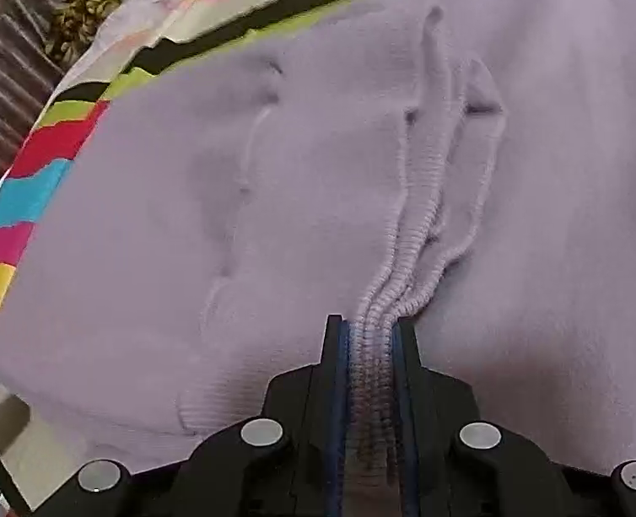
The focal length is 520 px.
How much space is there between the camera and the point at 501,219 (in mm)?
138

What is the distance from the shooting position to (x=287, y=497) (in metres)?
0.072

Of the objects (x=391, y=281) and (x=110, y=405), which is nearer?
(x=391, y=281)

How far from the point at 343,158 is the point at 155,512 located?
0.112 m

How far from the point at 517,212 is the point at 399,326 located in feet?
0.162

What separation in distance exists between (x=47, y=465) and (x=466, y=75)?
272 mm

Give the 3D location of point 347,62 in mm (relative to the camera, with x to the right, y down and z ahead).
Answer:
(9, -66, 169)

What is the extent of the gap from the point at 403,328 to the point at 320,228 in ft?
0.142

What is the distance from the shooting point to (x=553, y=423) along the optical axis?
0.104m

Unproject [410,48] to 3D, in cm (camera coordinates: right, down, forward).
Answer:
(2.9, -6.6, 15.4)

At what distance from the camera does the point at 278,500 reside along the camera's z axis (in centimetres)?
7.1

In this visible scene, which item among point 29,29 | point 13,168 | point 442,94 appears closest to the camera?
point 442,94

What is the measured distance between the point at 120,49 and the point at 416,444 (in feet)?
2.240

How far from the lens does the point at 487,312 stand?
127 mm

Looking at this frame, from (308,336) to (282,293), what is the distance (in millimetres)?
17

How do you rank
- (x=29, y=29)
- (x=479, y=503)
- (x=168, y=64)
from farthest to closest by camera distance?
1. (x=29, y=29)
2. (x=168, y=64)
3. (x=479, y=503)

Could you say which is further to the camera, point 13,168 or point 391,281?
point 13,168

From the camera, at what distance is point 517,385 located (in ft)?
0.372

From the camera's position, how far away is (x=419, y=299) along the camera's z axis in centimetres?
12.6

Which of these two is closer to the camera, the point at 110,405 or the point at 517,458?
the point at 517,458

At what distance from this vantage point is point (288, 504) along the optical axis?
0.231 feet

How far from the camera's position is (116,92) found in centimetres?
45.5

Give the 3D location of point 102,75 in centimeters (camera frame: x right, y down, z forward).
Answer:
(-27.6, -22.2, 59.0)
